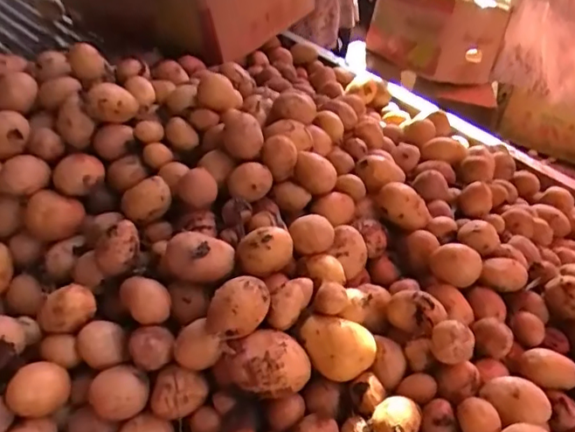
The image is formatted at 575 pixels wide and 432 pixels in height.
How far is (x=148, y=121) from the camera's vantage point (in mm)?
613

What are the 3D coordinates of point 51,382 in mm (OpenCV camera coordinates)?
(-195, 137, 452)

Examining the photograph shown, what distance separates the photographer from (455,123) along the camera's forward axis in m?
0.834

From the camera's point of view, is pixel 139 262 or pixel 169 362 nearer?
pixel 169 362

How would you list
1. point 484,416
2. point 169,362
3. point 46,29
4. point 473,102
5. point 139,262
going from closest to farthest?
point 484,416, point 169,362, point 139,262, point 46,29, point 473,102

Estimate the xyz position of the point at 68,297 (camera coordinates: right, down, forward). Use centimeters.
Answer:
(-19.0, 7.1, 47.6)

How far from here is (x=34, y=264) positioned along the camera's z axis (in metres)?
0.550

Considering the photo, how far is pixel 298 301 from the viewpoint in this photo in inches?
18.15

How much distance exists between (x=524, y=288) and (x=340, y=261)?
7.30 inches

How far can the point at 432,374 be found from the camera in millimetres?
477

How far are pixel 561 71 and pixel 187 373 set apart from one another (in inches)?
76.03

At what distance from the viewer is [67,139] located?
594mm

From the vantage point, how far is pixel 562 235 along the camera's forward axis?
27.95 inches

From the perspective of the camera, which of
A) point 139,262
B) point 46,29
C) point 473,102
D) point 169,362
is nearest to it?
point 169,362

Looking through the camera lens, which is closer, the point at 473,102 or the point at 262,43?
the point at 262,43

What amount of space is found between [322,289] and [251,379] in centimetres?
9.6

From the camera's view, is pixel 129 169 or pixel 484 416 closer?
pixel 484 416

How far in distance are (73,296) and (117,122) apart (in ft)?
0.662

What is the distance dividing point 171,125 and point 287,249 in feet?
0.654

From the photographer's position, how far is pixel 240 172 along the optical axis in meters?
0.550

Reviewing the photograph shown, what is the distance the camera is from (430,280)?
55.9 centimetres

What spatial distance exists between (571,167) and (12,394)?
7.354 ft

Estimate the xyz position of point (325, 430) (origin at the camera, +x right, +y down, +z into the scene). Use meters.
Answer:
(0.030, 0.169, 0.433)
